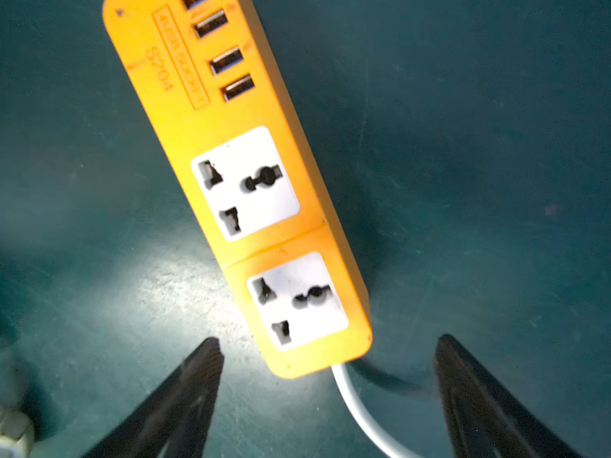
(1) Where would the orange power strip land, top or bottom, once the image is given a quarter-turn counterclockwise?
(A) bottom
(B) top
Solution: A
(2) Gust hitting the orange power strip on its outward-facing side: would it move left or right in the photo?
(A) left
(B) right
Solution: B
